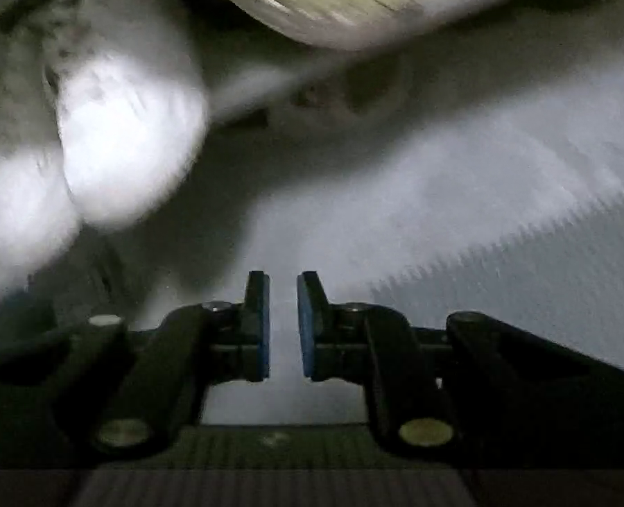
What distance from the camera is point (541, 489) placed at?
0.163 ft

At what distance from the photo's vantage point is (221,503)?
0.165ft

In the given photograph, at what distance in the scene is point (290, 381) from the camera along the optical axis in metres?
0.457

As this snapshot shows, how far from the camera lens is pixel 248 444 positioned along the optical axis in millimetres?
60

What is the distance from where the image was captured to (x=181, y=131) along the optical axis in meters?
0.329

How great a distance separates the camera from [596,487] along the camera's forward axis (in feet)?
0.157

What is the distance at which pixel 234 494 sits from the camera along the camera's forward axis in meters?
0.051

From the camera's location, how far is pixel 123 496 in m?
0.049
